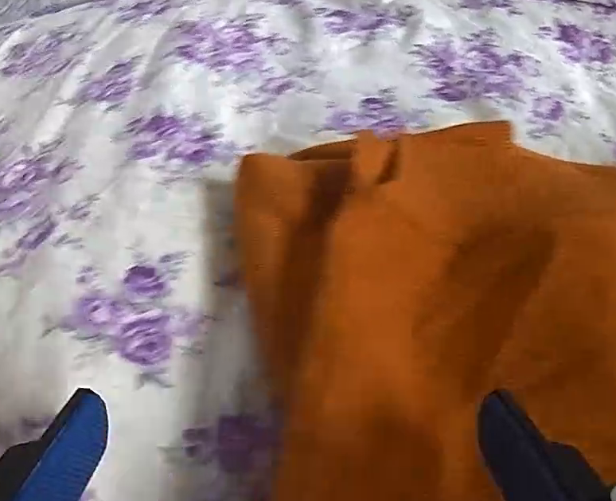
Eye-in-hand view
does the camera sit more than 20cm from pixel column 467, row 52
yes
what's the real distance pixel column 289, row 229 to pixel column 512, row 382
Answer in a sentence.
Pixel column 289, row 229 and pixel column 512, row 382 sit about 9.4cm from each other.
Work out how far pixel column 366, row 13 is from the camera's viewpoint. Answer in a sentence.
In this image, the depth of pixel column 366, row 13 is roughly 31.8cm.
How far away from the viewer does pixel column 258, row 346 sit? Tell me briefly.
The depth of pixel column 258, row 346 is 16.5cm.
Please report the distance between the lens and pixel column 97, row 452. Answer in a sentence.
Judging by eye, pixel column 97, row 452 is 10.3cm from the camera.
